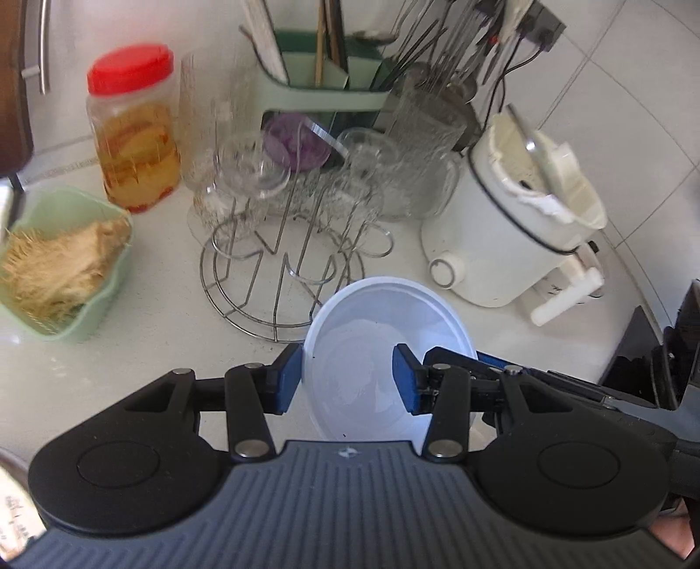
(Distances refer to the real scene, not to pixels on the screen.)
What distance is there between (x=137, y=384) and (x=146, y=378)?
10 millimetres

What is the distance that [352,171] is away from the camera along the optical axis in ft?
0.929

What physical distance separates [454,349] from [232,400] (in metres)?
0.168

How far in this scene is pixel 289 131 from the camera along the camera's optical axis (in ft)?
0.792

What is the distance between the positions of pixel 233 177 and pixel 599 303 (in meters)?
0.647

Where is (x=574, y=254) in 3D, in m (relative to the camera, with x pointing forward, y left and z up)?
(0.314, -0.259, 0.024)

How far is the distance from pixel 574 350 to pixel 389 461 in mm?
487

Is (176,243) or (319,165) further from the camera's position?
(176,243)

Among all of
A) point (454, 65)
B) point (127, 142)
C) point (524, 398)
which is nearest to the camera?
point (524, 398)

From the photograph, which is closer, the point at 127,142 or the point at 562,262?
the point at 127,142

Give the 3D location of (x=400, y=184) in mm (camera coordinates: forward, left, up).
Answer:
(367, -58, 104)

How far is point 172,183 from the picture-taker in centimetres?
33.3

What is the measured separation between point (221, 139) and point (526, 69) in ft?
2.194

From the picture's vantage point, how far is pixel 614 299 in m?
0.538

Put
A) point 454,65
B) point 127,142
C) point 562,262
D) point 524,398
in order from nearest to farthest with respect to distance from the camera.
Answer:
point 524,398 < point 127,142 < point 562,262 < point 454,65

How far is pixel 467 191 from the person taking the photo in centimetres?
31.3

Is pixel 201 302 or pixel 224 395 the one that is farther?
pixel 201 302

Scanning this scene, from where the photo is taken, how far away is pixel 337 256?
14.02 inches

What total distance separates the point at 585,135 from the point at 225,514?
997 millimetres

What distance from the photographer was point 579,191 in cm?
32.7

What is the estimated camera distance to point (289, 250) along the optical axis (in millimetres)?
341

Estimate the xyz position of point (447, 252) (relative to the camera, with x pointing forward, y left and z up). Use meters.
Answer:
(0.351, -0.108, 0.025)

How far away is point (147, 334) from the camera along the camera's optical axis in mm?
247
